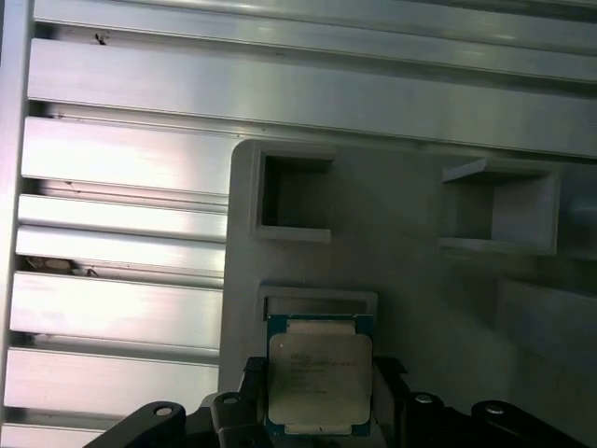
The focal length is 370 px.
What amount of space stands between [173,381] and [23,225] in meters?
0.112

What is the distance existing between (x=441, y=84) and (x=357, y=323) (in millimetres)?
131

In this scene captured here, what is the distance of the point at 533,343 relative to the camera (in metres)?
0.164

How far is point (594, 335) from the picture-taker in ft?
0.428

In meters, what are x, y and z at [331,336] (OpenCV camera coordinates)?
(0.014, 0.044, 0.152)

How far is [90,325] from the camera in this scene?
0.190 m

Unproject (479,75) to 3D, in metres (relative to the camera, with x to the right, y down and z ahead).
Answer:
(0.097, -0.081, 0.193)

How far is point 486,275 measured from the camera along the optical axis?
188 mm

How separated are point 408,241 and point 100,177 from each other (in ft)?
0.525

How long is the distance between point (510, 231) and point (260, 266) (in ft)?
0.391

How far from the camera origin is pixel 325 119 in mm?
191

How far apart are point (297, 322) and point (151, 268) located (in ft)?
0.281

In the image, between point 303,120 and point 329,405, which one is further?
point 303,120

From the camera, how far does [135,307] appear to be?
0.623 ft

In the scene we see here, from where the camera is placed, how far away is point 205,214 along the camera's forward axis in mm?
190

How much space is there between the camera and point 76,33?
188 mm

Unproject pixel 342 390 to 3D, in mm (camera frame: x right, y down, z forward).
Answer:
(19, 66, 151)

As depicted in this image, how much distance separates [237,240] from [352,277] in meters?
0.060

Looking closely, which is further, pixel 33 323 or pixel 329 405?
pixel 33 323

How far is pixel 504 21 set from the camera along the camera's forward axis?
0.193 metres

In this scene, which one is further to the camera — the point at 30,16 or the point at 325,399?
the point at 30,16
